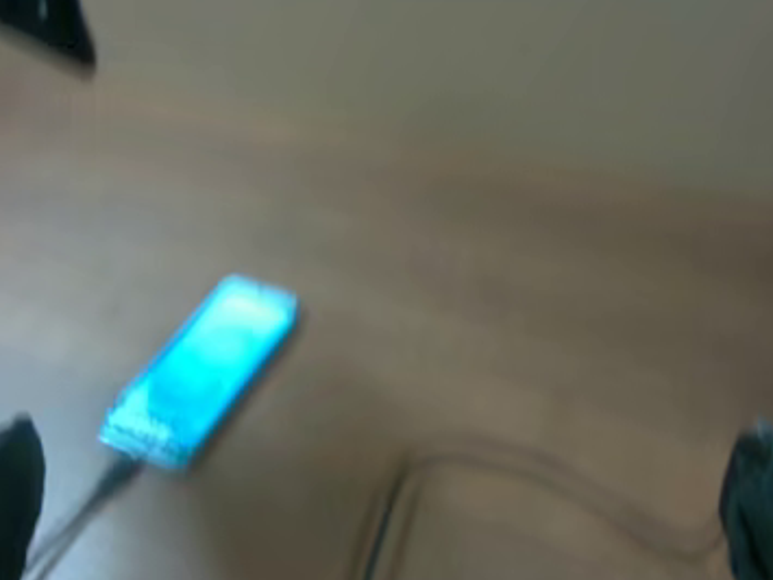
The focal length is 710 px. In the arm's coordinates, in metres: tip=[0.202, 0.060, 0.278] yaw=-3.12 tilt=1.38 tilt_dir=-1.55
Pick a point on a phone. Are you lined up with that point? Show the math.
Phone: pixel (181, 395)
Going straight down, the gripper lands: below the picture
Error right in the picture ≈ -0.135 m
Error up in the picture ≈ 0.246 m
Picture right, in the arm's axes = (cos(yaw), sin(yaw)) = (cos(-3.12), sin(-3.12)) = (-1.000, -0.022)
Picture up, in the arm's axes = (-sin(yaw), cos(yaw)) = (0.022, -1.000)
Move = error right × picture right + error up × picture up = -0.135 × (-1.000, -0.022) + 0.246 × (0.022, -1.000) = (0.140, -0.243) m
Goal = tip + move = (0.202, 0.060) + (0.140, -0.243) = (0.342, -0.183) m
Length of the move = √(0.140² + (-0.243)²) = 0.280 m
Lined up (within 0.02 m)? 0.280 ≥ 0.02, so no
